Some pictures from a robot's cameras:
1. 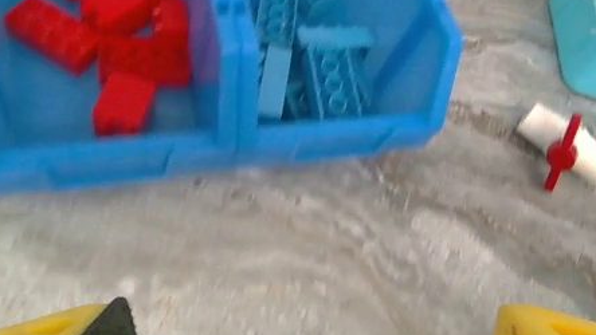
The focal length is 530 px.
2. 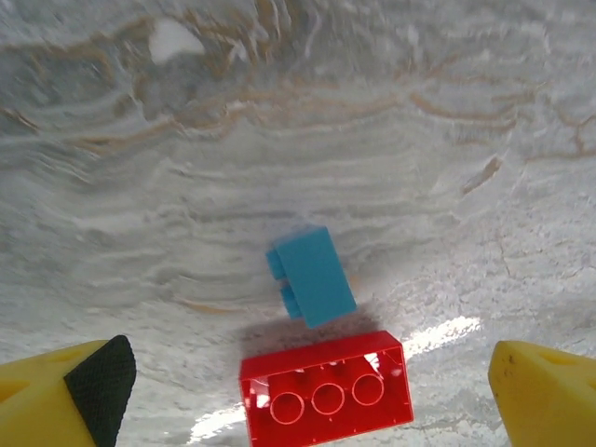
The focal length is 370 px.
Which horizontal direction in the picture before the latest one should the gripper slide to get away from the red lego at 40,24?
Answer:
Right
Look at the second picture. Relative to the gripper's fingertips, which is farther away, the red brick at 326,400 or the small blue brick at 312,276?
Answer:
The red brick
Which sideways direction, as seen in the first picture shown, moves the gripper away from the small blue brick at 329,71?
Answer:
Left
